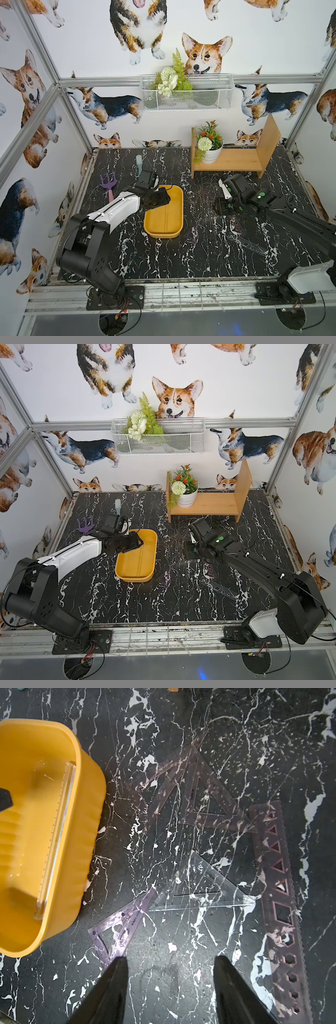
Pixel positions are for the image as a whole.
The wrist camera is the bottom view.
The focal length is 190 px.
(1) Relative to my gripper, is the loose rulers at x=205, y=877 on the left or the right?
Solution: Right.
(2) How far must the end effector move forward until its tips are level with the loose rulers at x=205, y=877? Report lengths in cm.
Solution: 12.5 cm.
